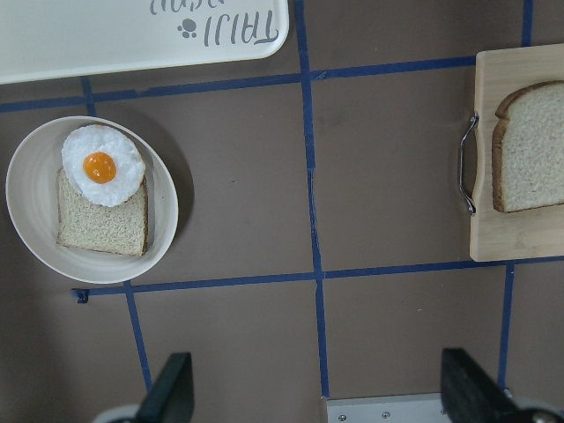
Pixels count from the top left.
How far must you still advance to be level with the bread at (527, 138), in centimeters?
29.3 centimeters
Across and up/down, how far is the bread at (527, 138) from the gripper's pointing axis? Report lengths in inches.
right: 9.9 inches, up: 4.4 inches
